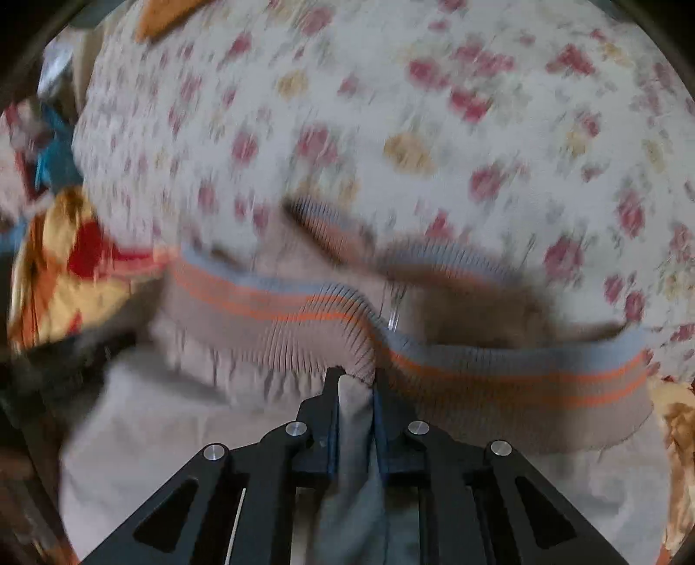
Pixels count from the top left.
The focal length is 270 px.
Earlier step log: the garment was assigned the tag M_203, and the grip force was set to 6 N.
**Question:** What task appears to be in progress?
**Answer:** The gripper appears to be grasping and handling a garment, possibly to lift or arrange it.

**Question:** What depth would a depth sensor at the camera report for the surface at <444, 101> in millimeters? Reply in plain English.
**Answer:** The camera sees the surface at <444, 101> at a depth of 112 mm.

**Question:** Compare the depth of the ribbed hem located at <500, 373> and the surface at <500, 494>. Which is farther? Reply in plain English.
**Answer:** Out of the ribbed hem located at <500, 373> and the surface at <500, 494>, the one further from the camera is the ribbed hem located at <500, 373>.

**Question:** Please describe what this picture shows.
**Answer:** A black two-fingered gripper pinches the ribbed, striped edge of a pale garment, with a white floral fabric behind it and other colourful fabrics at the sides.

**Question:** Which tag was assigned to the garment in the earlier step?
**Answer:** The garment was assigned the tag M_203.

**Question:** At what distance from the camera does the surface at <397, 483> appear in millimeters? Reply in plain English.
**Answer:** From the look of it, the surface at <397, 483> is 65 mm from the camera.

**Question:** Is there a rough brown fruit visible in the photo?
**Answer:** No, there is none.

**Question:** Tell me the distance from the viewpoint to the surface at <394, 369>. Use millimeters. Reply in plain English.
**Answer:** The surface at <394, 369> has a depth from the camera of 118 mm.

